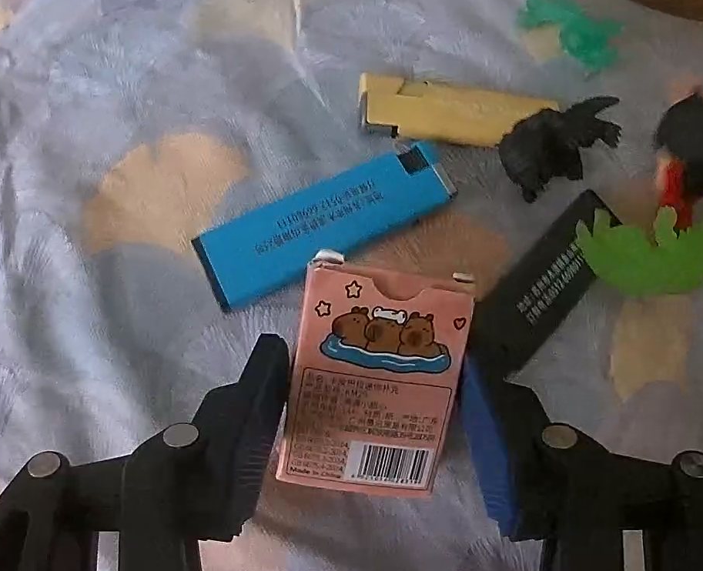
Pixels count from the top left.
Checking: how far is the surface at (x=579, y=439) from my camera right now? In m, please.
0.074 meters
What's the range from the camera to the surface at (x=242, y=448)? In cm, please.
8.0 centimeters
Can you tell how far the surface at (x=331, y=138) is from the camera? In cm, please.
15.5 centimeters
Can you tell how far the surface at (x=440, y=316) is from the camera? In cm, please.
11.2 centimeters
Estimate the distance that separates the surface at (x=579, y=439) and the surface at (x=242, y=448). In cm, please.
5.9 centimeters
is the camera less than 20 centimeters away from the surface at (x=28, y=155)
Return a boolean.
true
